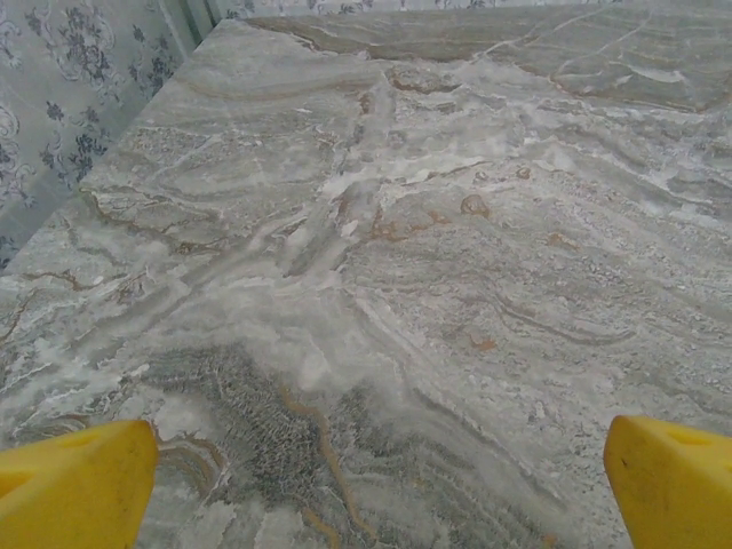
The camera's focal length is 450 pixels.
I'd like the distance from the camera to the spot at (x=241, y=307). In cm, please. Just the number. 19.7
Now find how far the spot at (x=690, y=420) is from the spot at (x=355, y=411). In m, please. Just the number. 0.111
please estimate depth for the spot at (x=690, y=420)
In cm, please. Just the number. 14.5
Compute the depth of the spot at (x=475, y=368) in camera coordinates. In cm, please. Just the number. 16.6
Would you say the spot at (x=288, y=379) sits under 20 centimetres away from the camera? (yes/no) Yes.
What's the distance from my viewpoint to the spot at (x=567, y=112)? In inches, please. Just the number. 10.0
